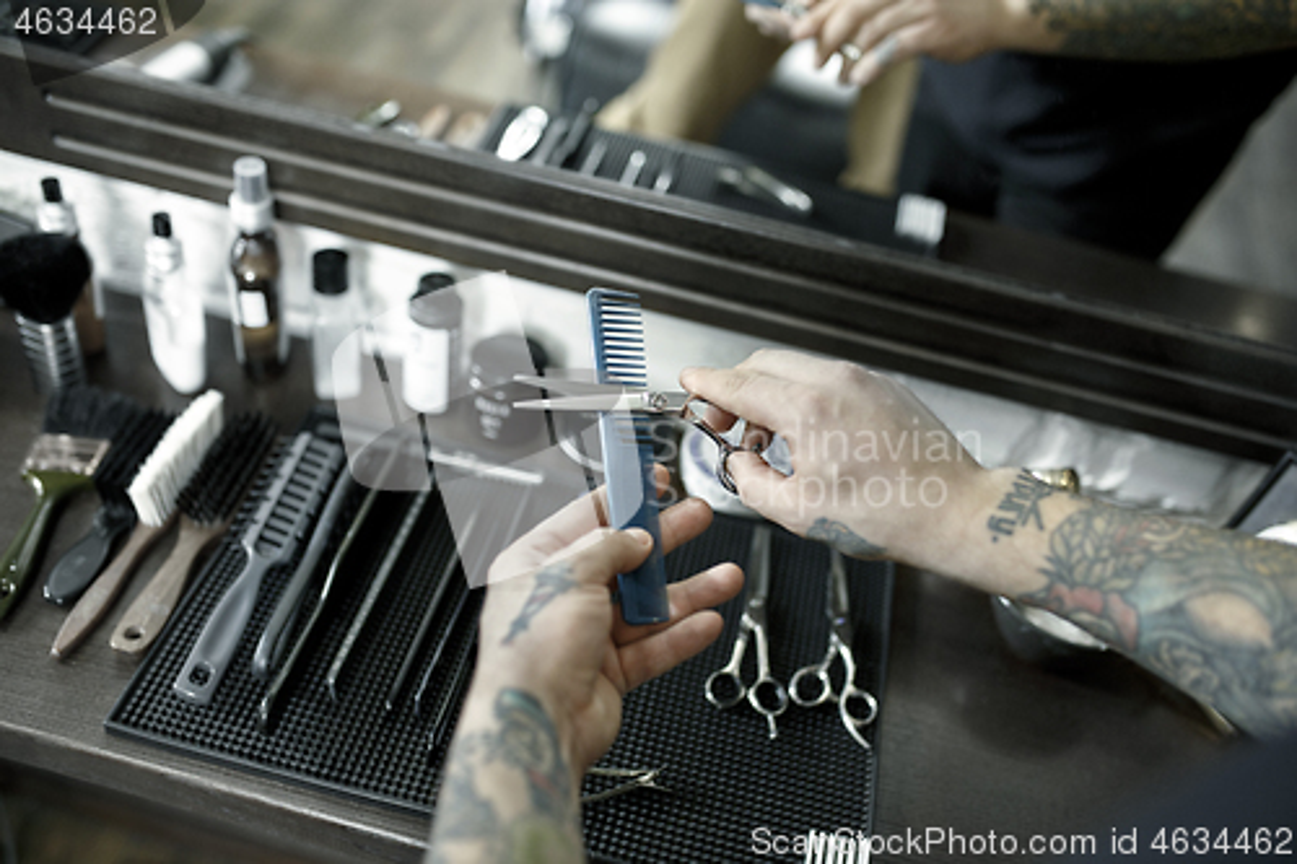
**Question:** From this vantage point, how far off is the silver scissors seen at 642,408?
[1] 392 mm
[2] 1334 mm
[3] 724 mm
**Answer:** 3

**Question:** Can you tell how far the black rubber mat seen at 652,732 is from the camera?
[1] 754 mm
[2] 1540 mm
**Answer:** 1

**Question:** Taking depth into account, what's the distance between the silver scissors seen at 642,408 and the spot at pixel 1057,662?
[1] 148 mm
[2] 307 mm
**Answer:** 2

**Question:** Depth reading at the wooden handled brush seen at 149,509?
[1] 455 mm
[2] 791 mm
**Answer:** 2

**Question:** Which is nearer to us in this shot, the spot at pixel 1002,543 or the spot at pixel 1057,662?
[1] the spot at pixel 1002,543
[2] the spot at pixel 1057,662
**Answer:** 1

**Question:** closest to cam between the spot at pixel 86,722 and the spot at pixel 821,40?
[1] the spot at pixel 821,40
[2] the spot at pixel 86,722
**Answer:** 2

